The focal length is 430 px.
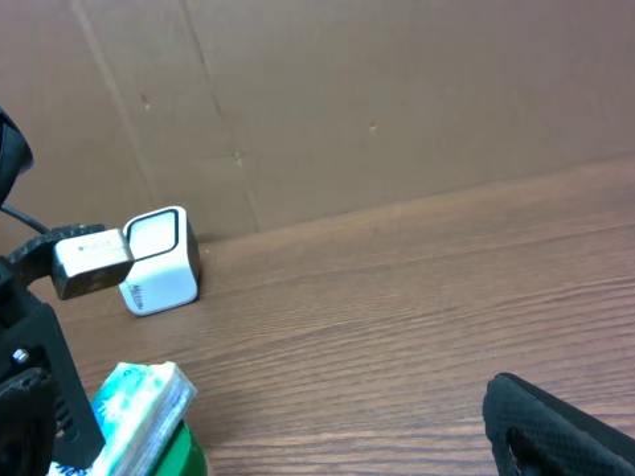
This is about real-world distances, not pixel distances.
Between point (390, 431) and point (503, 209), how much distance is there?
0.340 metres

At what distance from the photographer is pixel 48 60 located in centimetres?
55.6

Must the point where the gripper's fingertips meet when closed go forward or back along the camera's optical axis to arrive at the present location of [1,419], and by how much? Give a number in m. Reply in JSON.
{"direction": "back", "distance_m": 0.023}

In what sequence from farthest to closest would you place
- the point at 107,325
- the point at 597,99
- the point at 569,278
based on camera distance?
the point at 597,99
the point at 107,325
the point at 569,278

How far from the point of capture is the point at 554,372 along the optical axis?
12.25 inches

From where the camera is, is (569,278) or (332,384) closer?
(332,384)

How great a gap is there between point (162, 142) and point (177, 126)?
1.39 inches

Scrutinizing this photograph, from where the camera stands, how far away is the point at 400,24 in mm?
527

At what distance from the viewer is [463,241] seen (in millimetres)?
492

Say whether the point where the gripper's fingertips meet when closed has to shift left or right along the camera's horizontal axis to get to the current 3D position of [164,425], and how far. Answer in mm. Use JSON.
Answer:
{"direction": "left", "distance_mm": 75}

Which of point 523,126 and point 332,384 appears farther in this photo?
point 523,126

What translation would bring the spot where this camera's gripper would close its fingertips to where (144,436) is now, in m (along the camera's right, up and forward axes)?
(-0.083, -0.071, 0.124)

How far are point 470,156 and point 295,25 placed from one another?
11.28 inches

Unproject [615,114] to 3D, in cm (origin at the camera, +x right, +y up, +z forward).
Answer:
(37.2, 15.5, 56.7)

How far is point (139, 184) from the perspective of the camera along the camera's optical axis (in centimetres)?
63.4

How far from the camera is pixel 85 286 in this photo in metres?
0.247

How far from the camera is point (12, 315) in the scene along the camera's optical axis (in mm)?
198

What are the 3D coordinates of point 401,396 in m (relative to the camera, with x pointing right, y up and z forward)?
(0.061, -0.116, 0.321)

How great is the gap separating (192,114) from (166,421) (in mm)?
457

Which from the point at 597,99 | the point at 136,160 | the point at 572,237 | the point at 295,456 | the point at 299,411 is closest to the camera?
the point at 295,456

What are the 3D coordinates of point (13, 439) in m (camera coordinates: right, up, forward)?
(-0.057, -0.038, 0.076)

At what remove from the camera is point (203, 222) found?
0.659 m

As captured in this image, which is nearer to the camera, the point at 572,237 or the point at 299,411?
the point at 299,411

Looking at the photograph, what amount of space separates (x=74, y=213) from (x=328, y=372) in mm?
526

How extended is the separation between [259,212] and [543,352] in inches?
16.69

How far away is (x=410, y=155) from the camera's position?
0.599 meters

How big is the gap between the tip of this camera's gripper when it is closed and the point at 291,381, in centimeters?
27.8
